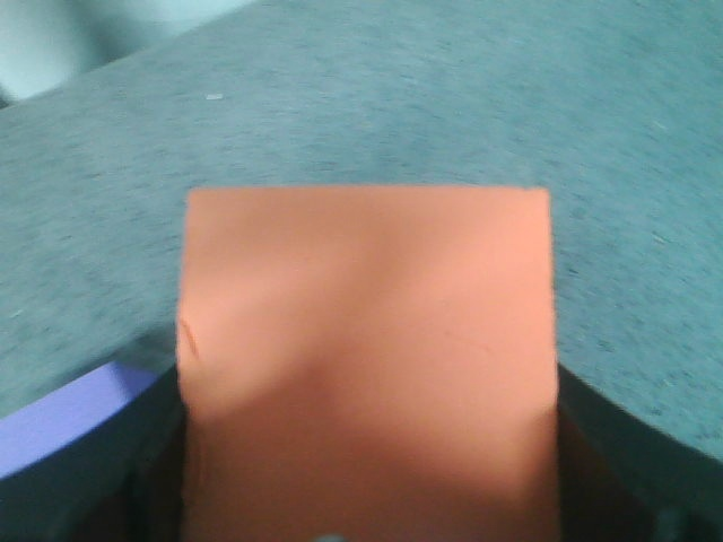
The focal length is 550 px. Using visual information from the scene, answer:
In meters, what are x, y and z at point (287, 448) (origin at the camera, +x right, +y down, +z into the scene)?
(-0.011, 0.031, 0.085)

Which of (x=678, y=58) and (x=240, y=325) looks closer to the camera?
(x=240, y=325)

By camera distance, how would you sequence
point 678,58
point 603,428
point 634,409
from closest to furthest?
point 603,428 → point 634,409 → point 678,58

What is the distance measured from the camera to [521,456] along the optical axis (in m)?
0.09

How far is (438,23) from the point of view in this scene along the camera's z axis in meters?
0.34

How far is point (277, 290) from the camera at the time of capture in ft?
0.29

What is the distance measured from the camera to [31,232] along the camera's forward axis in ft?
0.99

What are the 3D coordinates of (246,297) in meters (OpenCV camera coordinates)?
(-0.018, 0.008, 0.088)

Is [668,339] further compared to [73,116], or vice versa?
[73,116]

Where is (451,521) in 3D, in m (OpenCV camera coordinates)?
(0.013, 0.041, 0.083)

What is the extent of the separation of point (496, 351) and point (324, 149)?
0.25 meters

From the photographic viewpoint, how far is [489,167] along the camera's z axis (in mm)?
318

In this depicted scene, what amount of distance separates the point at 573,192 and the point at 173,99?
0.775 ft

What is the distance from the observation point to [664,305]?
0.30 m

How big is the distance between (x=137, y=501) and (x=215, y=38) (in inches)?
12.43

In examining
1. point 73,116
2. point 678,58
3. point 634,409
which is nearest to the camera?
point 634,409

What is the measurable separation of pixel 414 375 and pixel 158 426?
3.8 centimetres

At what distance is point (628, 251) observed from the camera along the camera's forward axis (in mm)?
305

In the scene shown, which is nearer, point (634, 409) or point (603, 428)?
point (603, 428)

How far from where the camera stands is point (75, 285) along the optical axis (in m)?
0.29

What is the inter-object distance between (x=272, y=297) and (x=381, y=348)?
1.9 centimetres

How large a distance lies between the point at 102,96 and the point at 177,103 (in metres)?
0.04

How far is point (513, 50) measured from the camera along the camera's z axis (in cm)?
34.0
